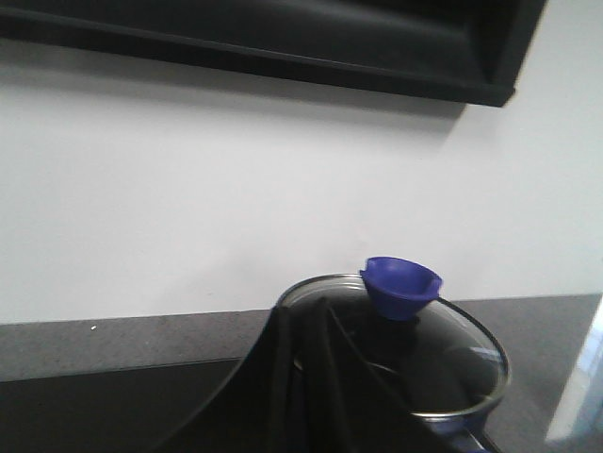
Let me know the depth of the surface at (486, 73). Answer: approx. 0.54 m
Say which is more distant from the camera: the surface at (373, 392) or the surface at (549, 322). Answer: the surface at (549, 322)
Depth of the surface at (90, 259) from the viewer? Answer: approx. 0.52 m
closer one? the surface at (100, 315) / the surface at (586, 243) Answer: the surface at (100, 315)
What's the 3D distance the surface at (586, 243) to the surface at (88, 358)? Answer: approx. 0.73 m
